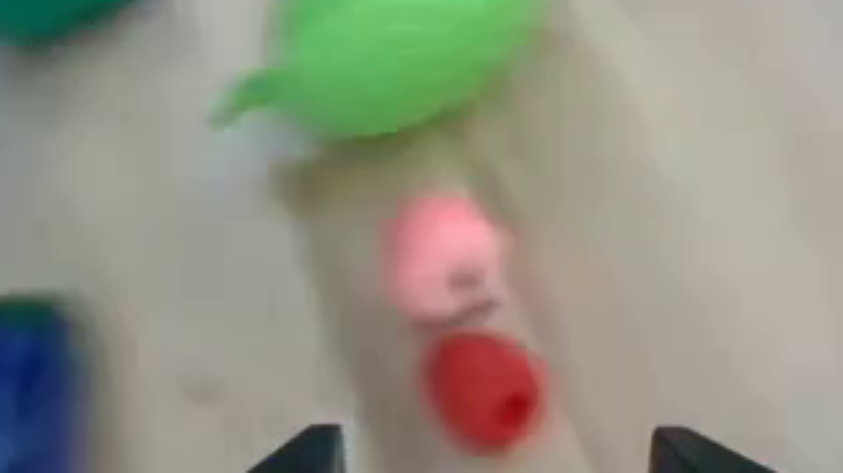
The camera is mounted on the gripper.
gripper opening for the small red bumpy toy berry at [479, 368]: 1.0 inches
